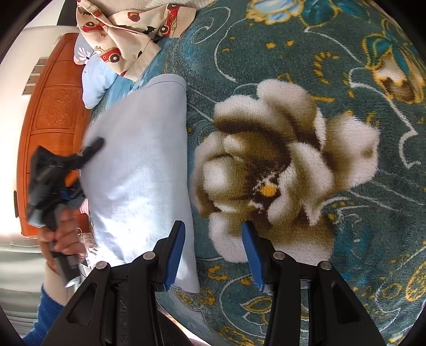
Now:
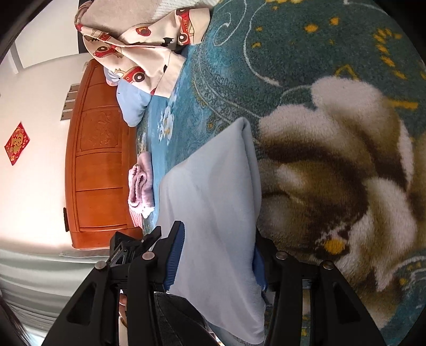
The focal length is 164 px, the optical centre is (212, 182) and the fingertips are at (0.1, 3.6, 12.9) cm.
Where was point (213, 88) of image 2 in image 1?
[181, 78]
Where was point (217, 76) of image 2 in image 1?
[187, 68]
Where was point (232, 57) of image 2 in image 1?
[204, 55]
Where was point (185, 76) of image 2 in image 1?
[156, 64]
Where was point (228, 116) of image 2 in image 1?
[190, 101]
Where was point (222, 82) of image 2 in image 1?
[191, 74]
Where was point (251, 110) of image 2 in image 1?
[210, 97]
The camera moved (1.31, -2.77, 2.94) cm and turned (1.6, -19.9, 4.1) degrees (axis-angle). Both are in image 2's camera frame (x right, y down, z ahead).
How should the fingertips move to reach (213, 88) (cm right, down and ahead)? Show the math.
Same point in image 1: (181, 78)
Lens distortion: too large to triangulate
Depth: about 15.7 cm
Right of the camera: about 0.2 cm
Down from the camera: about -10.2 cm
From the fingertips = (right, down, depth) - fingertips = (0.2, -10.2, 15.7) - (0.1, 3.6, 12.9) = (0.1, -13.8, 2.8) cm
Would closing now pinch that exact spot? no
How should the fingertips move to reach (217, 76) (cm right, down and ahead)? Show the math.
Same point in image 1: (187, 68)
Lens distortion: too large to triangulate
Depth: about 14.8 cm
Right of the camera: about 0.5 cm
Down from the camera: about -11.3 cm
From the fingertips = (right, down, depth) - fingertips = (0.5, -11.3, 14.8) - (0.1, 3.6, 12.9) = (0.4, -14.9, 1.9) cm
Would closing now pinch that exact spot? no
